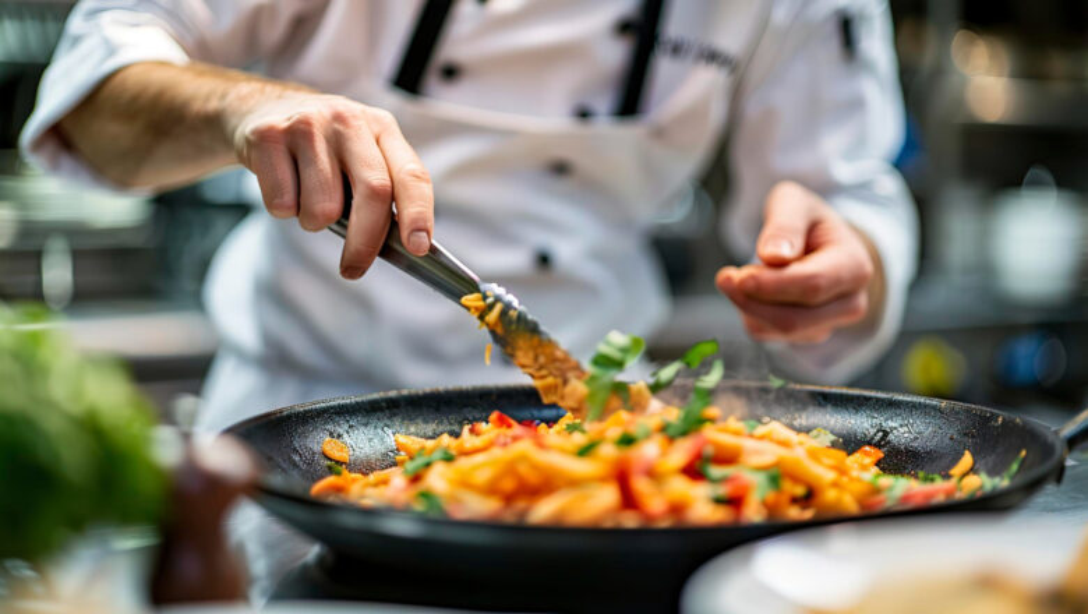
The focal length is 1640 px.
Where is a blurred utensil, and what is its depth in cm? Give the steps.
Position in the image: (463, 285)
Endpoints: (343, 198), (575, 363)
Span in the image = √((575 − 343)² + (363 − 198)²) = 285 px
True span ≈ 12.8 cm
Distance from the camera = focal length × true span ÷ span in the image = 1640 × 12.8 ÷ 285 = 73.7 cm
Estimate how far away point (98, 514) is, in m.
0.468
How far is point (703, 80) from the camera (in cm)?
108.8
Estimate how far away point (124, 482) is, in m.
0.472
